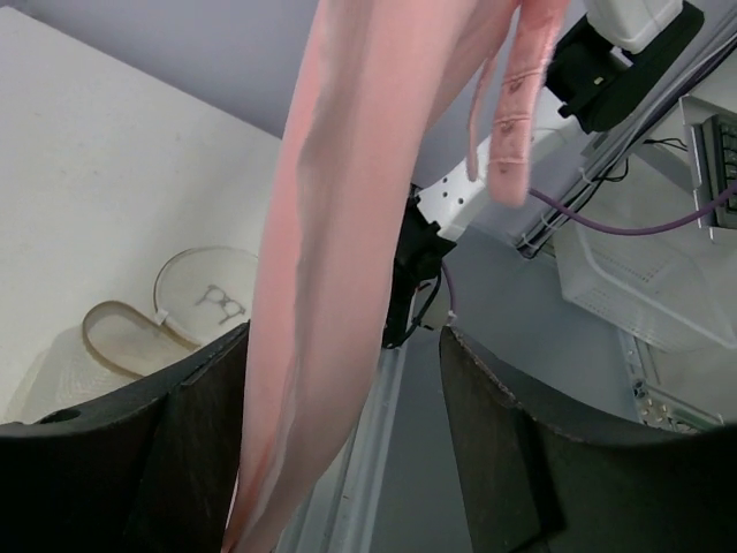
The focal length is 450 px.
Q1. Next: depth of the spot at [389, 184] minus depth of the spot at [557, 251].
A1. -785 millimeters

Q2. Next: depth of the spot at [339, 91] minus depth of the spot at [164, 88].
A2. -688 millimeters

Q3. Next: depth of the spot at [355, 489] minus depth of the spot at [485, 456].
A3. 376 millimeters

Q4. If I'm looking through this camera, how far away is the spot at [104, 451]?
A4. 64 millimeters

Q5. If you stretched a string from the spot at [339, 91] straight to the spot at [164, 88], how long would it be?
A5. 824 millimeters

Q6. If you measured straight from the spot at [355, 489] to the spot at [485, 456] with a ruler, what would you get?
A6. 419 millimeters

